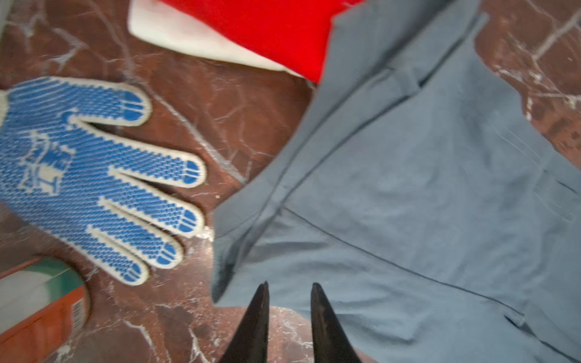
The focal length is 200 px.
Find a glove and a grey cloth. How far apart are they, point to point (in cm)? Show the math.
Glove: pixel (73, 171), depth ≈ 17.5 cm
Grey cloth: pixel (412, 203), depth ≈ 18.7 cm
Difference in the image plane ≈ 30.0 cm
Depth difference = 18.7 - 17.5 = 1.2 cm
Distance = √(difference in the image plane² + depth difference²) = √(30.0² + 1.2²) = 30.0 cm
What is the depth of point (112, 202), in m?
0.18
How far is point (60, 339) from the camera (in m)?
0.17
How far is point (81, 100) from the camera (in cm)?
16.9
